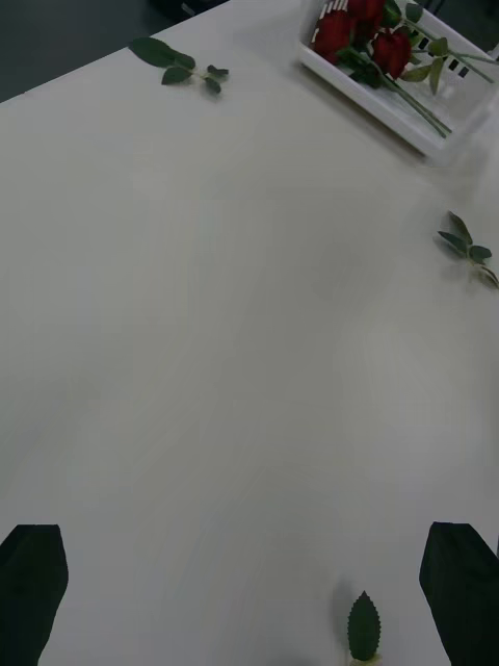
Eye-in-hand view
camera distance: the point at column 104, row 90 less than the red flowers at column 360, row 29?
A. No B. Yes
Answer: B
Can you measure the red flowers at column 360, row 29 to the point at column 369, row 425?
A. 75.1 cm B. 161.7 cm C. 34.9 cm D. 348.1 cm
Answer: A
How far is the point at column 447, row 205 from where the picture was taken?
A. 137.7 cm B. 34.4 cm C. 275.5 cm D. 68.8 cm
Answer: D
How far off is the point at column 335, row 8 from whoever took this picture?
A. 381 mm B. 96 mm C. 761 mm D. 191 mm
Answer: C
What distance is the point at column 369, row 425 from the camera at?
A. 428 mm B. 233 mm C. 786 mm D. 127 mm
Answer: A
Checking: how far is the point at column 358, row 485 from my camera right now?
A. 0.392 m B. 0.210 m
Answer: A
